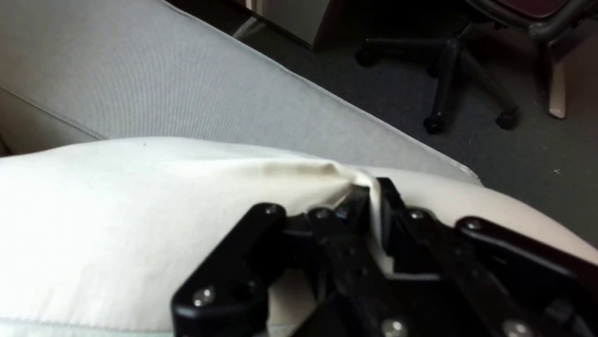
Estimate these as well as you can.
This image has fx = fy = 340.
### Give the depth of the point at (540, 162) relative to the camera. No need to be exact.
141 cm

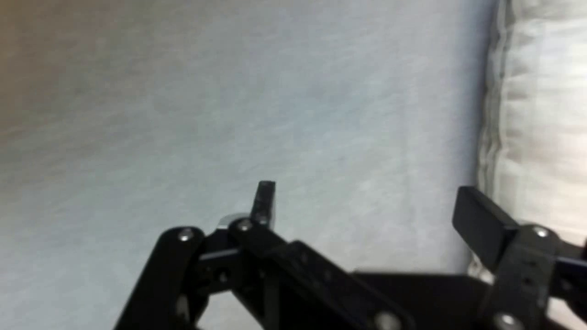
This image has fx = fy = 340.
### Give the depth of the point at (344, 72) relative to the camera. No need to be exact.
28 cm

